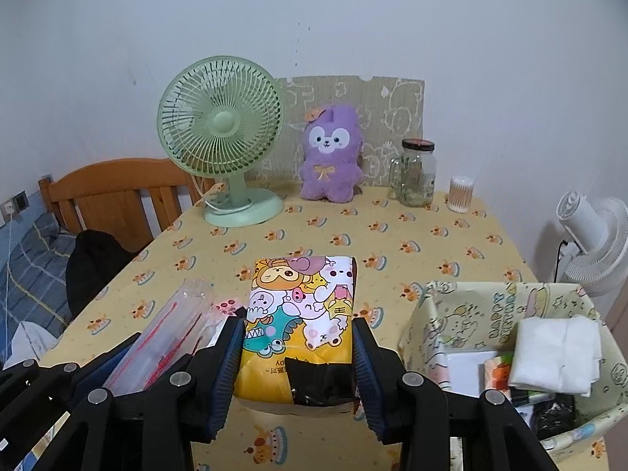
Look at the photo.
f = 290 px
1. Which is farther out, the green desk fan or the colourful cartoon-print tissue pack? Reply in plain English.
That would be the green desk fan.
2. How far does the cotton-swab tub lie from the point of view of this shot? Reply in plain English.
Its depth is about 21.1 inches.
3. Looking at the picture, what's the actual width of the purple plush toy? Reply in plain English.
Approximately 4.8 inches.
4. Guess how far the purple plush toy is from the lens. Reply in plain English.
It's about 22.9 inches away.
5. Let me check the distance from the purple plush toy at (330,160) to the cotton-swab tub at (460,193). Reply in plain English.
It's about 11.6 inches.
